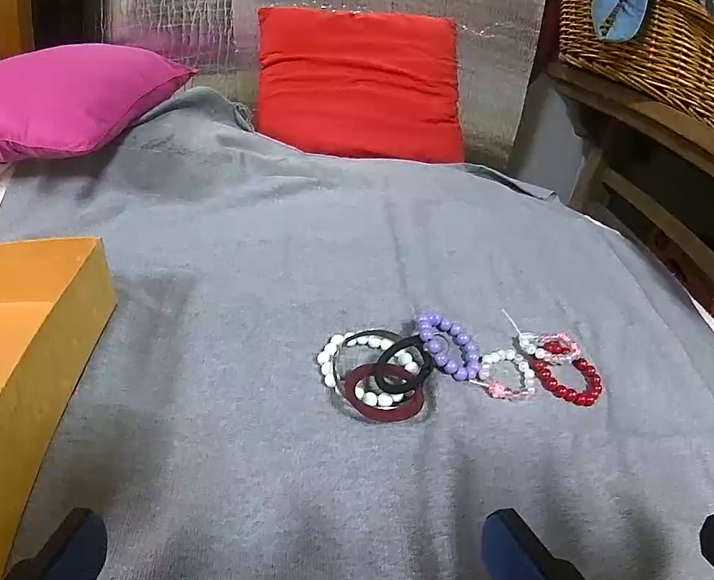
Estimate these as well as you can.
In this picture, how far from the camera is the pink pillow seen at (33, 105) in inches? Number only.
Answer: 14.9
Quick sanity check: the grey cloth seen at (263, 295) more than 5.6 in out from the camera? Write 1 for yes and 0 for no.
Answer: 1
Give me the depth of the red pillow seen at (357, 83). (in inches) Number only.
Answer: 31.2
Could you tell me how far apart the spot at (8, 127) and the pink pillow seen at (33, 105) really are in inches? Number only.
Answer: 1.5
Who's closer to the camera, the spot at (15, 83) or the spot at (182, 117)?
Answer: spot at (15, 83)
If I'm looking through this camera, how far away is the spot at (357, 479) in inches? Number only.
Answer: 8.7
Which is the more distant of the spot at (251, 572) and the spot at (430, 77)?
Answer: spot at (430, 77)
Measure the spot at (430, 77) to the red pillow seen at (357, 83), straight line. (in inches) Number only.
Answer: 6.0
